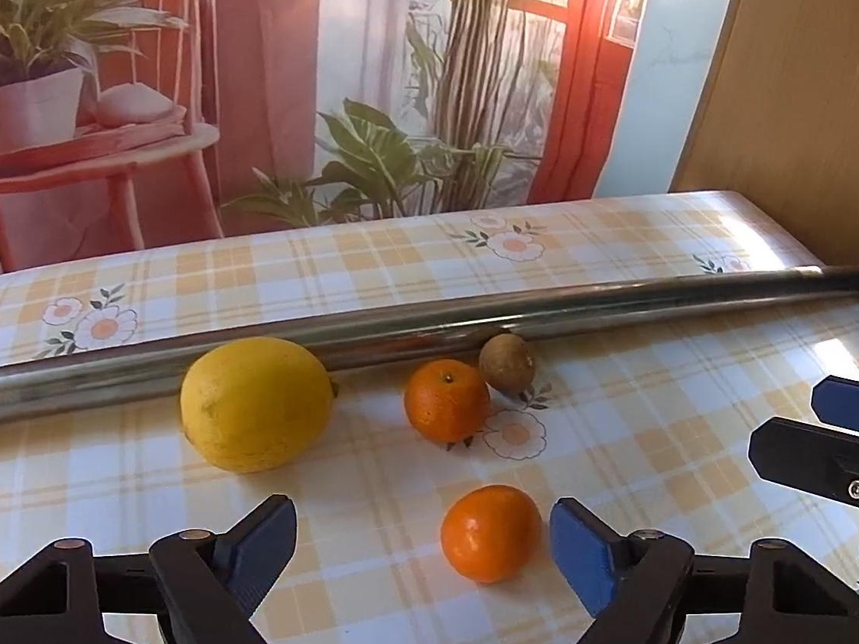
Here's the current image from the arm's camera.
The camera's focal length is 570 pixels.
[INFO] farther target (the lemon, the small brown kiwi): small brown kiwi
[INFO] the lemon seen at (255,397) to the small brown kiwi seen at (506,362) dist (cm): 12
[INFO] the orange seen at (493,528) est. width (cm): 4
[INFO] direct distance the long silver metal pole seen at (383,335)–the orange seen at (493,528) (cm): 11
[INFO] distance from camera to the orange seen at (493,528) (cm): 20
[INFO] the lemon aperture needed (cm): 6
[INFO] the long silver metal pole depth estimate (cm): 27
